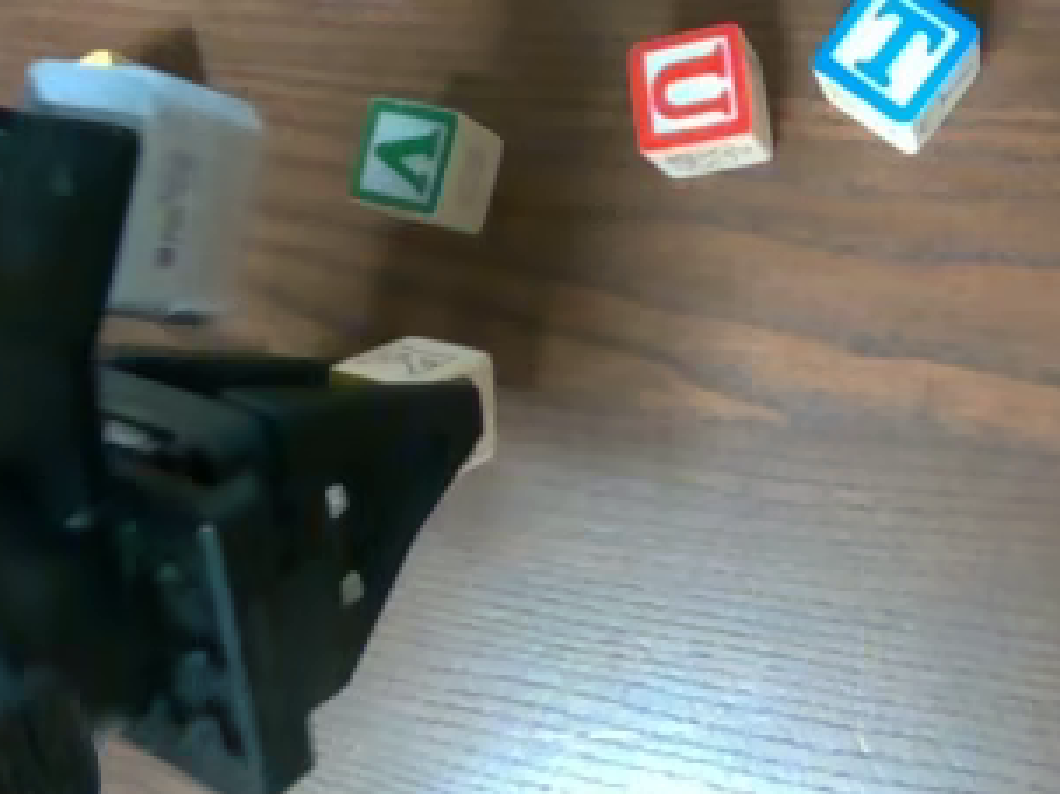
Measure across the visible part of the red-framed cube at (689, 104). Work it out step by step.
True span: about 3.2 cm
Edge pixels: (636, 115), (759, 91)
Span in the image = sqrt((759 - 636)^2 + (115 - 91)^2) = 125 px
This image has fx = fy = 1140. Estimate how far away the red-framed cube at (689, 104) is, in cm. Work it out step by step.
Distance = focal length * true span / span in the image = 1140 * 3.2 / 125 = 29.2 cm
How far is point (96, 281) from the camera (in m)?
0.19
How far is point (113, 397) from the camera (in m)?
0.22
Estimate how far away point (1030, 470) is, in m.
0.28
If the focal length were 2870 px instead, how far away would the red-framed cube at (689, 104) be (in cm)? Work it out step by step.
Distance = focal length * true span / span in the image = 2870 * 3.2 / 125 = 73.5 cm
